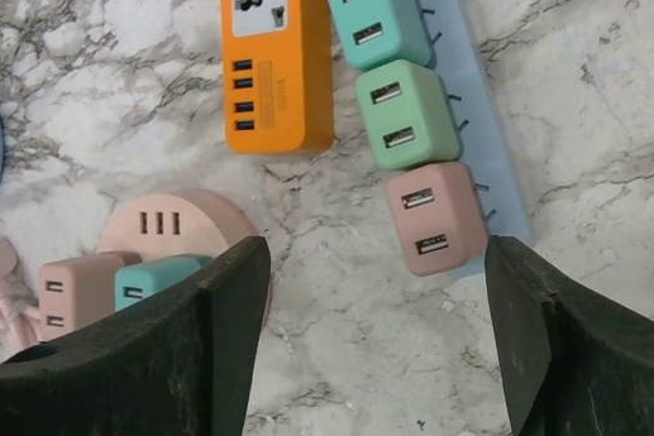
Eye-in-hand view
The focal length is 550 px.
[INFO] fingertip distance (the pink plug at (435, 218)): 0.06 meters
